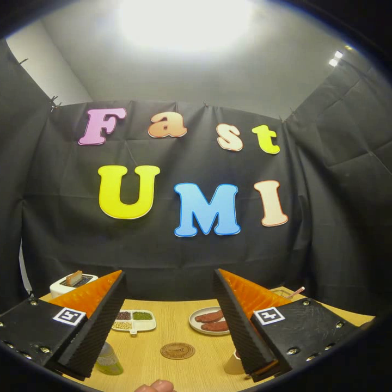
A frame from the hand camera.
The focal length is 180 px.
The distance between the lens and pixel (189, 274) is 75.5 centimetres.
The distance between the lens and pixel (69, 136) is 82.3 centimetres.
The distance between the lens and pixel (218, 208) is 88.3 centimetres.
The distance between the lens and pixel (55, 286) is 34.3 centimetres.
